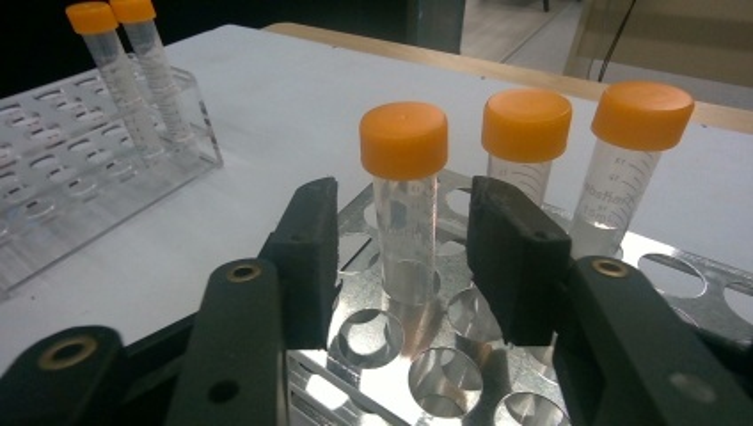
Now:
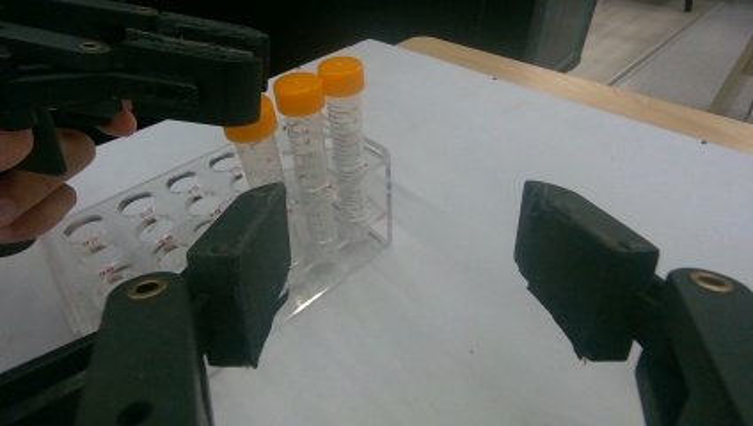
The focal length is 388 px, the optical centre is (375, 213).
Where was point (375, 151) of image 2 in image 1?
[183, 77]
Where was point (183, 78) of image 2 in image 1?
out of view
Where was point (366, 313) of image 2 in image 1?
[195, 211]
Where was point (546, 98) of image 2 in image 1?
[374, 58]
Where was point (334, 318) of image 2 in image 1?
[167, 218]
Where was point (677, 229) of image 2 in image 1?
hidden
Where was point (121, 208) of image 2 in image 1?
out of view
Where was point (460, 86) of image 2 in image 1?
[305, 54]
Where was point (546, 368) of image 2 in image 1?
hidden
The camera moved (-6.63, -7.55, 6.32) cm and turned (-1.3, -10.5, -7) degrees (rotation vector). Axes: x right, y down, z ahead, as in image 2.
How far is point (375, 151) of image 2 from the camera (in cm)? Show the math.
In image 1: (183, 77)
Lens distortion: small
With the camera's turn undone = (183, 77) rotated by (1.3, 10.5, 7) degrees = (281, 59)
Shift in x = 281 − 375 = -94 px
Pixels from centre = 281 − 375 = -94 px
Depth = (focal length × move right − pixels from centre × move ahead) / shift = (388 × (-6.63) − (-94) × 6.32) / (-94) = (-2572.44 − (-594.08)) / (-94) = -1978.36 / (-94) = 21.0 cm
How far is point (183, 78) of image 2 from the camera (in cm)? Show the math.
In image 1: out of view, so can't triangulate
Depth ≈ 11.8 cm
